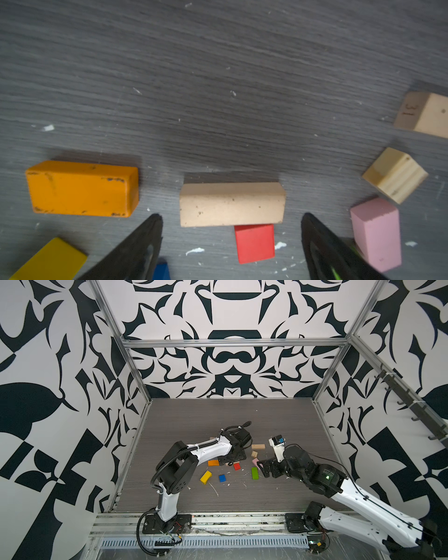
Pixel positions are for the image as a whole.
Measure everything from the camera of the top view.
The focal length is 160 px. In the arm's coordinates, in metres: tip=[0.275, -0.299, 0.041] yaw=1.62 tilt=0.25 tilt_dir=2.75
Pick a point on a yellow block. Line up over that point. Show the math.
Yellow block: at (48, 260)
Spot straight below the gripper: (224, 207)
Offset right in the picture ≈ -0.117 m
Offset up in the picture ≈ -0.028 m
Picture right, in the arm's axes = (cos(yaw), sin(yaw)) = (cos(1.62), sin(1.62)) = (-0.049, 0.999)
Picture up, in the arm's axes = (-sin(yaw), cos(yaw)) = (-0.999, -0.049)
Move = offset right * picture right + offset up * picture up = -0.117 * (-0.049, 0.999) + (-0.028) * (-0.999, -0.049) = (0.034, -0.116) m
Target = tip + move = (0.275, -0.299) + (0.034, -0.116) = (0.309, -0.415) m
Distance to move = sqrt(0.034^2 + (-0.116)^2) = 0.121 m
Lined up to begin with (within 0.02 m)? 0.121 >= 0.02, so no
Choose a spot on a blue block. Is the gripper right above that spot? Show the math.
Blue block: at (161, 270)
Spot straight below the gripper: (224, 207)
Offset right in the picture ≈ -0.050 m
Offset up in the picture ≈ -0.058 m
Picture right, in the arm's axes = (cos(yaw), sin(yaw)) = (cos(1.62), sin(1.62)) = (-0.049, 0.999)
Picture up, in the arm's axes = (-sin(yaw), cos(yaw)) = (-0.999, -0.049)
Move = offset right * picture right + offset up * picture up = -0.050 * (-0.049, 0.999) + (-0.058) * (-0.999, -0.049) = (0.060, -0.047) m
Target = tip + move = (0.275, -0.299) + (0.060, -0.047) = (0.335, -0.346) m
Distance to move = sqrt(0.060^2 + (-0.047)^2) = 0.076 m
Lined up (within 0.02 m)? 0.076 >= 0.02, so no
